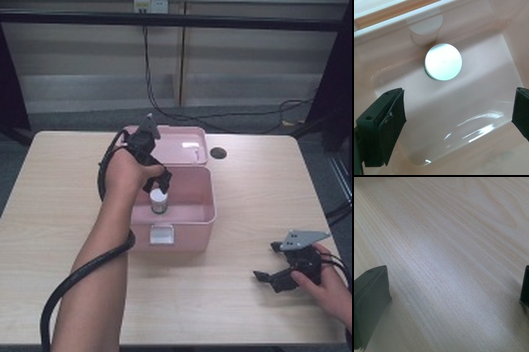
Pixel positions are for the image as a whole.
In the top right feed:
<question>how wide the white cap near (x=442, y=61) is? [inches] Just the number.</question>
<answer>1.6</answer>
